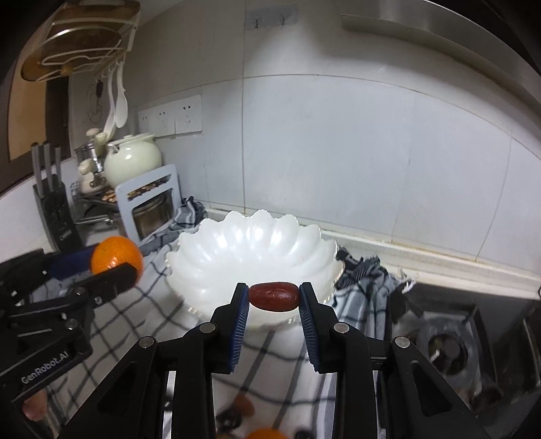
(1) How far from the point at x=305, y=302 is the point at x=383, y=73? Give it in m. Format: JSON
Solution: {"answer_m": 0.39}
(2) Depth estimate for the point at x=361, y=231, please. Give it in m. Format: JSON
Solution: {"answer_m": 0.42}
(3) How far away from the viewer does the point at x=241, y=379 sit? Give it in m. Format: JSON
Solution: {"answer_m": 0.21}
(4) please estimate depth for the point at x=344, y=215
Give it in m. Format: JSON
Solution: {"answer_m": 0.42}
